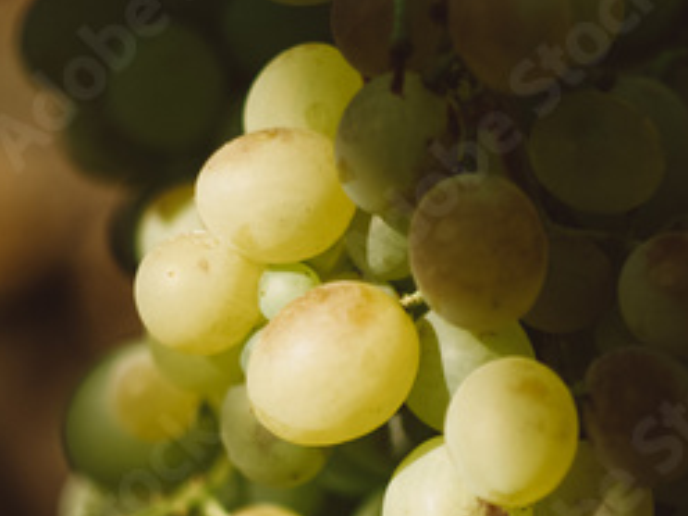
Planning a pinch grasp on the green grape located at column 334, row 364: how wide is it, in mm? 19
